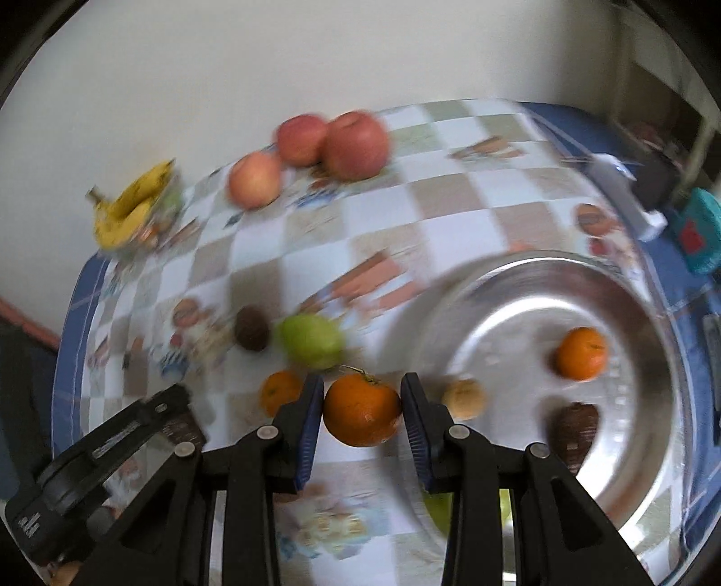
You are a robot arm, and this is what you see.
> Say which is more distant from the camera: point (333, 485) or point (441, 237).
Looks like point (441, 237).
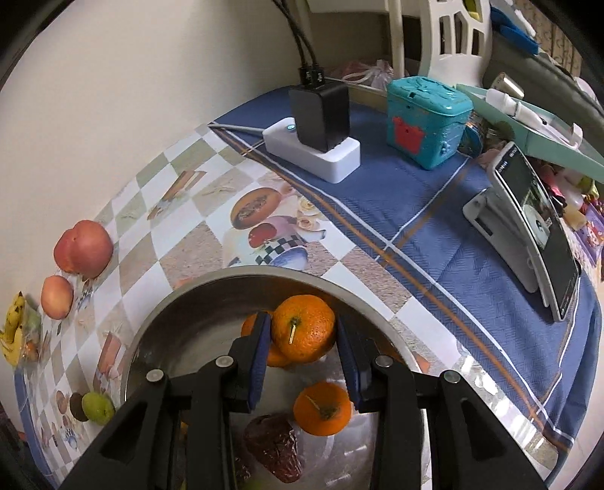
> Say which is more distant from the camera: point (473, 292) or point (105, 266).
Looks like point (105, 266).
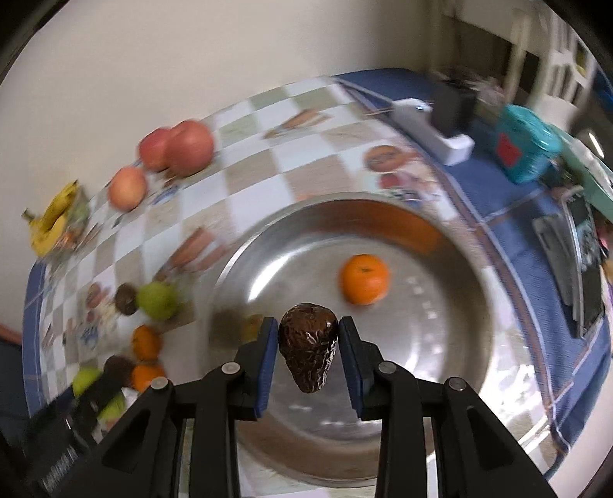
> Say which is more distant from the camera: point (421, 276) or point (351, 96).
Looks like point (351, 96).
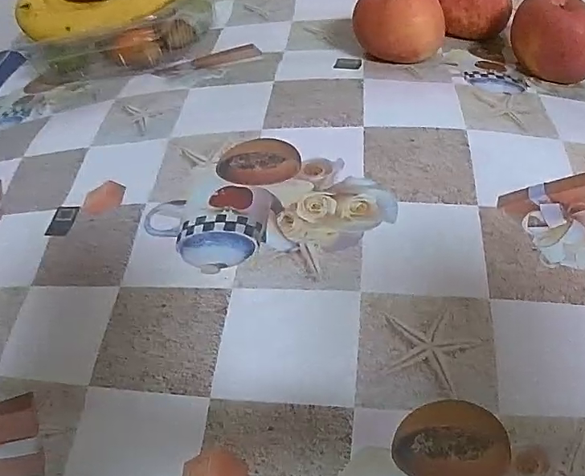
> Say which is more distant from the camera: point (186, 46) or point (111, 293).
Looks like point (186, 46).
